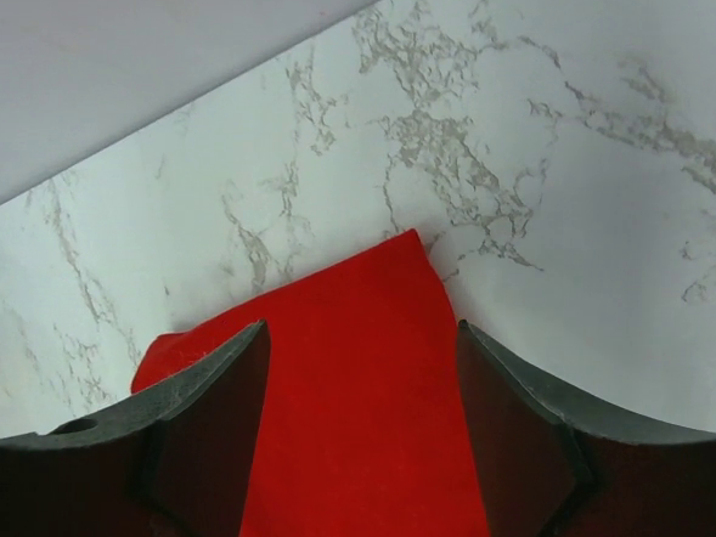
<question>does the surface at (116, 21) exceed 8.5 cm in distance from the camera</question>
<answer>Yes</answer>
